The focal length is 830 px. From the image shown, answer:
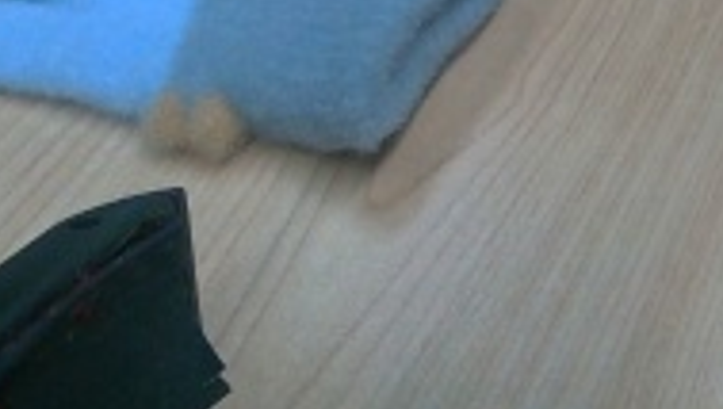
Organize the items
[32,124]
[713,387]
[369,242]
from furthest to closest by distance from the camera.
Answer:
1. [32,124]
2. [369,242]
3. [713,387]

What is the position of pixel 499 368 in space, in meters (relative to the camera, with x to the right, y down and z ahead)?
(0.020, 0.024, 0.120)

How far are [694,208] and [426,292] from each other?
4.6cm

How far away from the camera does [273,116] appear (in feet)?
0.476

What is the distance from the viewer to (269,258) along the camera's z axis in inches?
5.53

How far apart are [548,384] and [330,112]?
5.5cm

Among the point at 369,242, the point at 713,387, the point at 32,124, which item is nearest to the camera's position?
the point at 713,387

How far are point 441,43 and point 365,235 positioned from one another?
0.127ft

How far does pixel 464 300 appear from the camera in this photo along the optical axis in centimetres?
12.8

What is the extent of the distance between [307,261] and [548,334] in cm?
4.1

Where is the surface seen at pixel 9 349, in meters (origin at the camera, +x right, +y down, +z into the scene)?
(-0.026, 0.011, 0.069)

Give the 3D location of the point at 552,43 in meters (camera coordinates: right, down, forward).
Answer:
(0.037, -0.031, 0.157)

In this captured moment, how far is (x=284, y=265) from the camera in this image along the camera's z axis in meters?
0.139

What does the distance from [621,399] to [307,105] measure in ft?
0.224

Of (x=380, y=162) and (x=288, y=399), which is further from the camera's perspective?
(x=380, y=162)

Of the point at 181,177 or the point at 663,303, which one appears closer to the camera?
the point at 663,303

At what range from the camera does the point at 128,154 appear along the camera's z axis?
161 mm

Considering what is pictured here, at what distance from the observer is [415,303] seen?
13.0 centimetres

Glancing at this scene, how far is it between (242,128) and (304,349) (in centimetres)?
4.4

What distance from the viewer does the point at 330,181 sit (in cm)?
14.8

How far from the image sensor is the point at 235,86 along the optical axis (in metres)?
0.149

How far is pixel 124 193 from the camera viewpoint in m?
0.156

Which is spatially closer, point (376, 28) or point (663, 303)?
point (663, 303)
